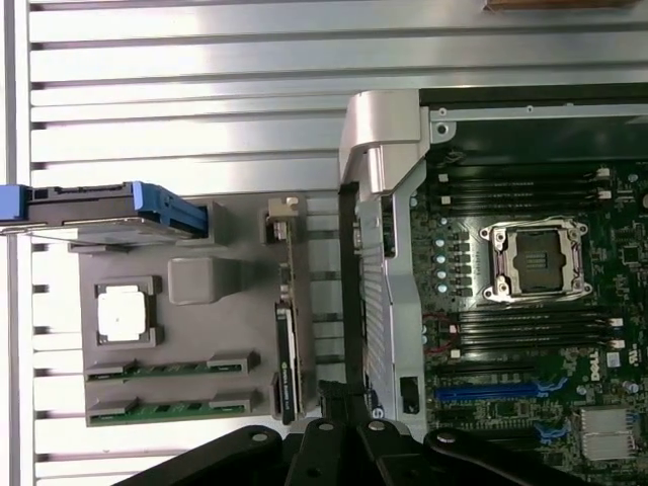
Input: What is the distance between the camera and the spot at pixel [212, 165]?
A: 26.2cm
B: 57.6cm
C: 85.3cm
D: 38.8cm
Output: D
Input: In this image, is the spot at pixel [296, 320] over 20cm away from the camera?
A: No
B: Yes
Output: B
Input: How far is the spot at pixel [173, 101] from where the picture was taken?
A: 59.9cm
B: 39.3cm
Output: B
